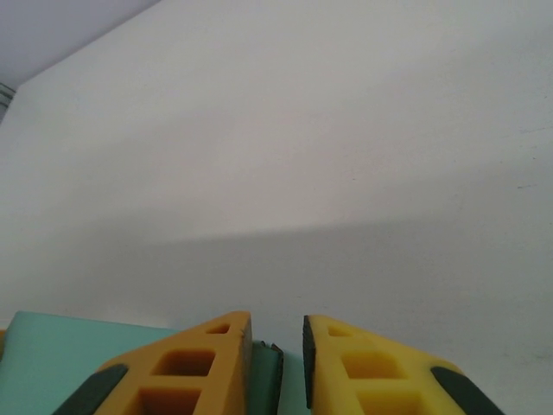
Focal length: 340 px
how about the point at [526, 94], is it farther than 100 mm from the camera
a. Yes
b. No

a

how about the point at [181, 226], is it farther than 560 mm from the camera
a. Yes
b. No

b

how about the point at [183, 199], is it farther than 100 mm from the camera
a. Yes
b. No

a

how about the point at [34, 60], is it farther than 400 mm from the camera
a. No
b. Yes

b

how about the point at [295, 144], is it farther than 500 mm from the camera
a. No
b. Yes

a

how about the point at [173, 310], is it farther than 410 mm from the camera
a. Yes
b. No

b

